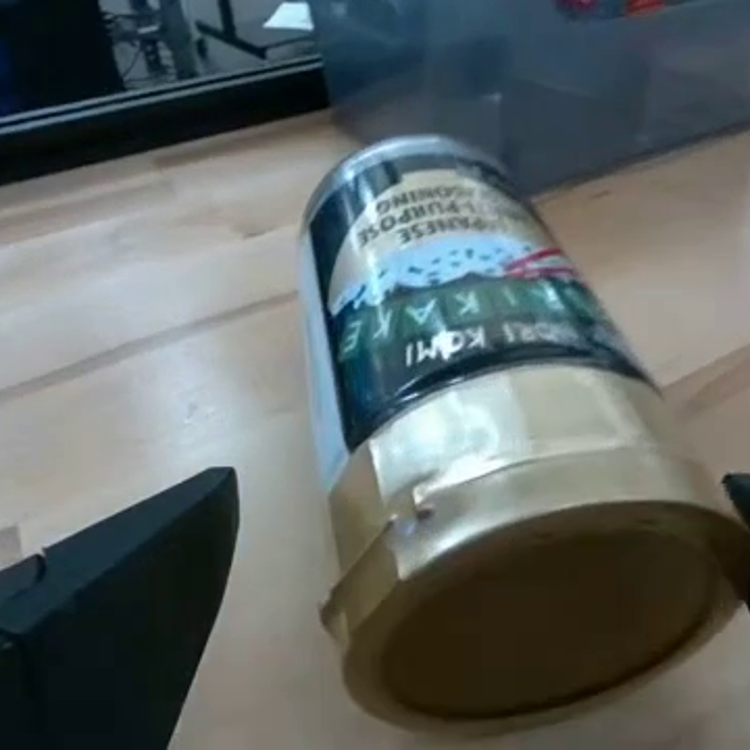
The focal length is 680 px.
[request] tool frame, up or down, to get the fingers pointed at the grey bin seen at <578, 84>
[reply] up
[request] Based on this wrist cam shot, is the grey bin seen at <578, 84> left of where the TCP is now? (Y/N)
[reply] N
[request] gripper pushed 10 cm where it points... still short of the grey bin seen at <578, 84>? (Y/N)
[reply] Y
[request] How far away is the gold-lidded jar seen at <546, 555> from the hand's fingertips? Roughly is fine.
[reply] 3 cm
